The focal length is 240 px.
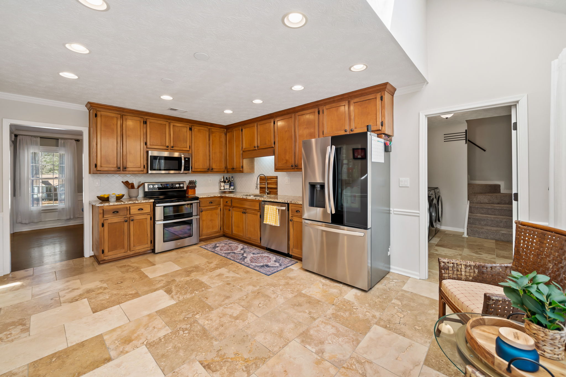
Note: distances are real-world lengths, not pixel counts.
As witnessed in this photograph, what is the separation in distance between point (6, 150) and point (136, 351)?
346 centimetres

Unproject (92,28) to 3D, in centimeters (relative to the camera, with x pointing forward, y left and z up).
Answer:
(179, 142, 119)

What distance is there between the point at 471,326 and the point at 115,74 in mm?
3529

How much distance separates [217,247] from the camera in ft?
14.0

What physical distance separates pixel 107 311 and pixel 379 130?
3.47 meters

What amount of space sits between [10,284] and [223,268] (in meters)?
2.52

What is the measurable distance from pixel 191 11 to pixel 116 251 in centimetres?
352

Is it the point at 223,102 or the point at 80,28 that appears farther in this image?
the point at 223,102

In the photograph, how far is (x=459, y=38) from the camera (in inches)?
105

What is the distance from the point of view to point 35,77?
264 centimetres

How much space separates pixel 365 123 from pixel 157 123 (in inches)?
139

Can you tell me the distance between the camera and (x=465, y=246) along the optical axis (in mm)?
4254

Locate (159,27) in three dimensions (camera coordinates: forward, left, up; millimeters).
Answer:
(1777, 913, 1192)

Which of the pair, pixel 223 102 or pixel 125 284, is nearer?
pixel 125 284

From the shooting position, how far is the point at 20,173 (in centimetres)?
558

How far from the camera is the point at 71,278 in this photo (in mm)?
3043

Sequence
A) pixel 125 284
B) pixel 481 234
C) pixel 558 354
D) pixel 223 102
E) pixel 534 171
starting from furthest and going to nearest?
pixel 481 234
pixel 223 102
pixel 125 284
pixel 534 171
pixel 558 354

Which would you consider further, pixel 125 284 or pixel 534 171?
pixel 125 284

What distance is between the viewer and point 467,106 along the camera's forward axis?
261 centimetres

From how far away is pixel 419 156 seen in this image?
2906mm

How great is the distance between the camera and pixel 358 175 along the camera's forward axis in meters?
2.68

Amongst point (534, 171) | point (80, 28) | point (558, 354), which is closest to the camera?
point (558, 354)

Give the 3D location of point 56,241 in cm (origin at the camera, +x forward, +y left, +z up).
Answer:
(473, 447, -105)
